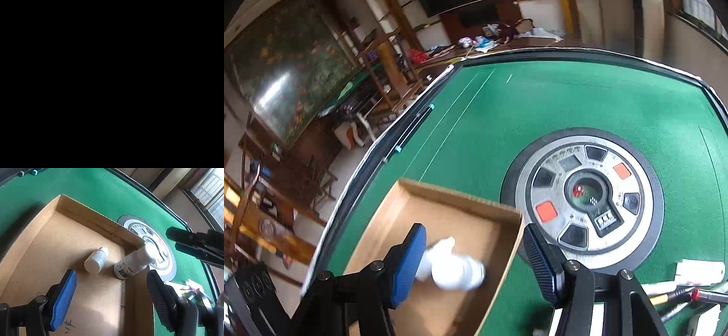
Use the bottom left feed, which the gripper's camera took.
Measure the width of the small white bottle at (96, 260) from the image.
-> 3 centimeters
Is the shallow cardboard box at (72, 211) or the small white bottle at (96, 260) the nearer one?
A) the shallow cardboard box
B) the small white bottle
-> B
